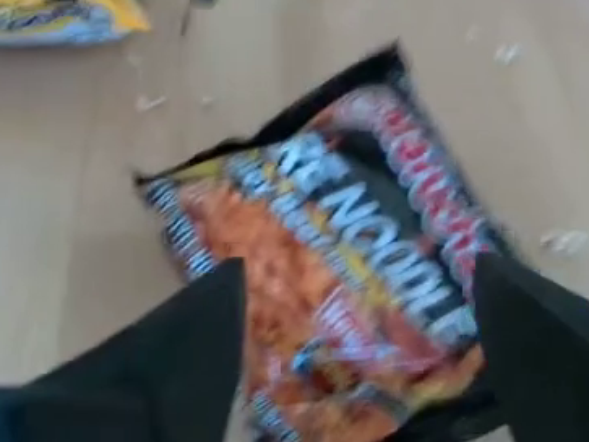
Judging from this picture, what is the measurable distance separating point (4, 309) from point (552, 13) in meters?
0.308

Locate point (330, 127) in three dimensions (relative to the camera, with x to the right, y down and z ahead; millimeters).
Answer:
(13, -33, 187)

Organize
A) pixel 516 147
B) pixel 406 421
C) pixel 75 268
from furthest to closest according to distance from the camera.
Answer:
pixel 516 147 → pixel 75 268 → pixel 406 421

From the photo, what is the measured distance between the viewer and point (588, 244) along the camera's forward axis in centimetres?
22.4

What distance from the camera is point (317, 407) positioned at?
0.529 feet

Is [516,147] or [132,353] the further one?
[516,147]

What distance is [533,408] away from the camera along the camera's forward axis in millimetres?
84

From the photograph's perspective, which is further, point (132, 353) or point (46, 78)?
point (46, 78)

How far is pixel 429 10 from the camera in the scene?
28.6 centimetres

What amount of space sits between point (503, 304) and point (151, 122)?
7.81 inches

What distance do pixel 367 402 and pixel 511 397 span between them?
0.240ft

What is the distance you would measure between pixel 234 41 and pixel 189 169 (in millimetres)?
107

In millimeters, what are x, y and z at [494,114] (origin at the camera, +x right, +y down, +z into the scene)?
(98, -52, 254)

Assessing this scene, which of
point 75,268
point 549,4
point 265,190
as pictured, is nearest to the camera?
point 265,190

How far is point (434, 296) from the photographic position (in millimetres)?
164

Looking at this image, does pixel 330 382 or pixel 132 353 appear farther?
pixel 330 382

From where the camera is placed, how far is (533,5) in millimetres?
290

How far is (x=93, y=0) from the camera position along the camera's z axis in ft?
0.777

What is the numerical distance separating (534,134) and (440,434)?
15.7 centimetres

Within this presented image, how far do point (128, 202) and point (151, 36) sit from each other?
98 millimetres

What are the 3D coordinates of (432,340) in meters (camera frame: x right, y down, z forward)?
(0.042, 0.036, 0.160)

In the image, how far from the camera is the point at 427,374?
0.517 feet

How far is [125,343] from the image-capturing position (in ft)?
0.232
